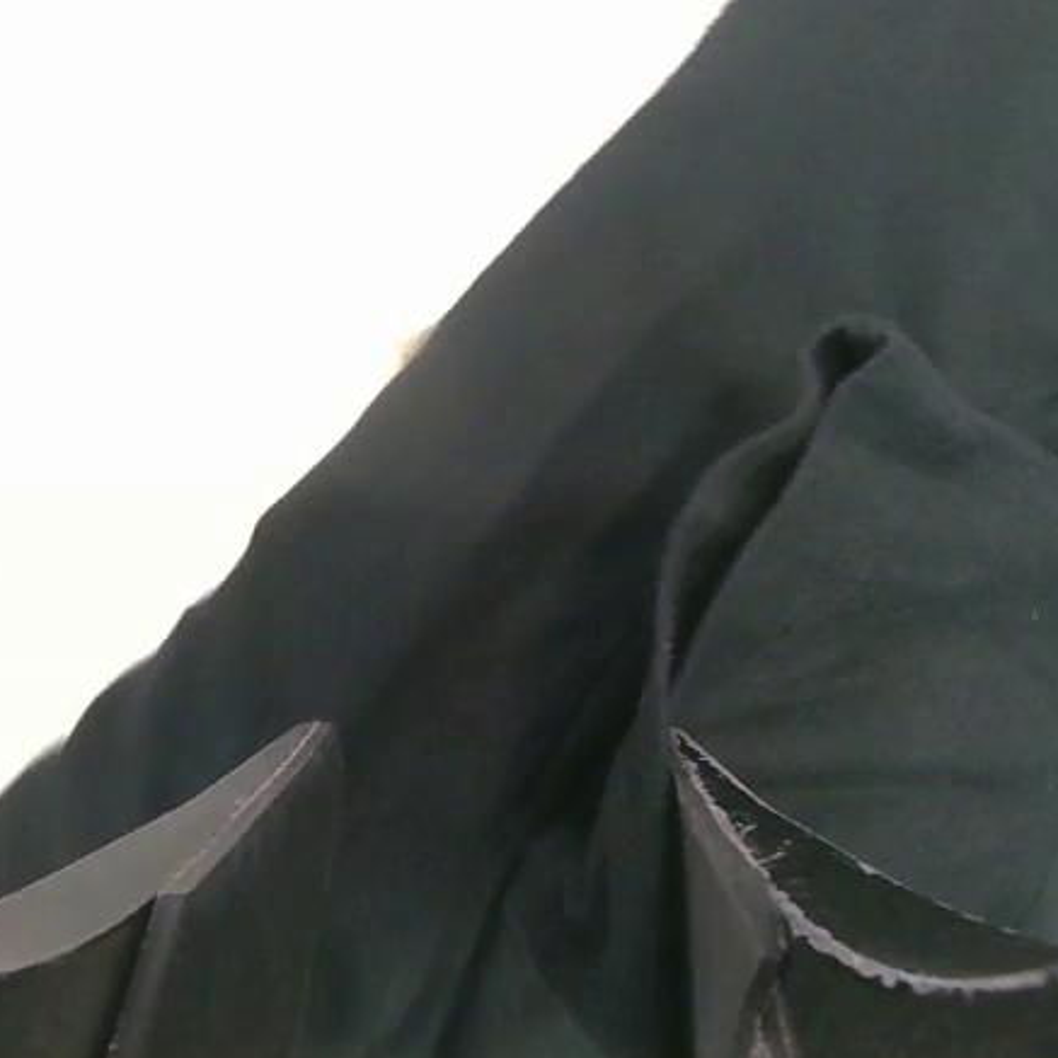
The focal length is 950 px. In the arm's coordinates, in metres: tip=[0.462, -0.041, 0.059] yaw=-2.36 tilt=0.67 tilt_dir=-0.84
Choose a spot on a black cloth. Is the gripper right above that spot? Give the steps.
Black cloth: pixel (952, 260)
Going straight down, the gripper lands at: (488, 689)
Gap right in the picture ≈ 0.091 m
Gap up in the picture ≈ 0.083 m
Picture right, in the arm's axes = (cos(yaw), sin(yaw)) = (cos(-2.36), sin(-2.36)) = (-0.710, -0.704)
Picture up, in the arm's axes = (-sin(yaw), cos(yaw)) = (0.704, -0.710)
Move = gap right * picture right + gap up * picture up = 0.091 * (-0.710, -0.704) + 0.083 * (0.704, -0.710) = (-0.006, -0.123) m
Goal = tip + move = (0.462, -0.041) + (-0.006, -0.123) = (0.456, -0.164) m
Length of the move = sqrt((-0.006)^2 + (-0.123)^2) = 0.123 m
Lined up (within 0.02 m)? 0.123 >= 0.02, so no
